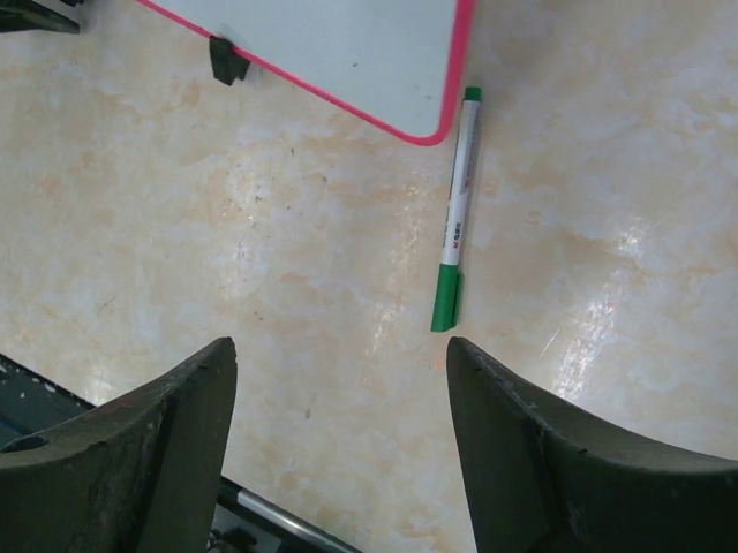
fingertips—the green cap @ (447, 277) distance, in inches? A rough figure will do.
6 inches.
